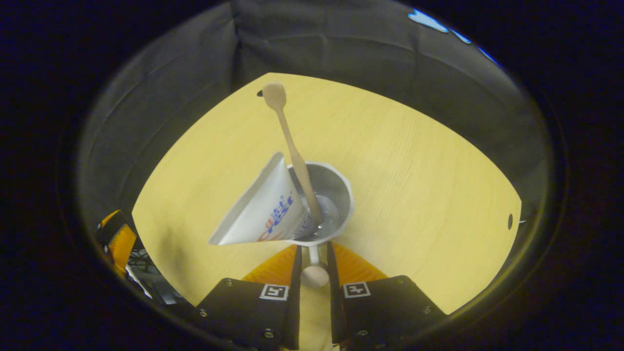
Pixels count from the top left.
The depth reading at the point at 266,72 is 0.57 m.
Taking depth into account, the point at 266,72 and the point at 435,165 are 0.80 m apart.
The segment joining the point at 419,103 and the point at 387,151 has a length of 0.27 m.
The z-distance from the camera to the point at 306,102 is 0.37 m.
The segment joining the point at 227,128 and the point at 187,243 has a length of 0.35 m.
